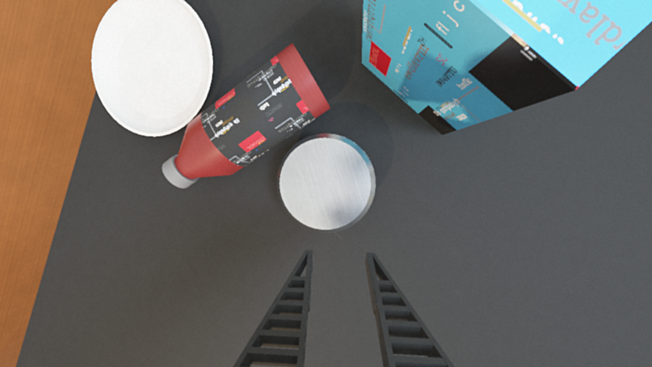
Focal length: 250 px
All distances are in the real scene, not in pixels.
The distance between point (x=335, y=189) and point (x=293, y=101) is 3.0 inches.
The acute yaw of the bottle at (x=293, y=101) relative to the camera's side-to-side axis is 31°.
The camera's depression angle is 81°.
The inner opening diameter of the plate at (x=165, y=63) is 5.2 inches.
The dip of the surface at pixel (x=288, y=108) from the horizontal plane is 38°.
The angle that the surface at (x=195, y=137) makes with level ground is 10°.
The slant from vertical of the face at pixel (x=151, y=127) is 57°.
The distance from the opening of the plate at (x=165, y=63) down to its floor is 0.4 inches.
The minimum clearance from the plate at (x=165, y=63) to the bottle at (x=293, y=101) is 0.7 inches.
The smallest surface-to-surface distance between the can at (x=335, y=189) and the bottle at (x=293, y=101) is 0.4 inches.
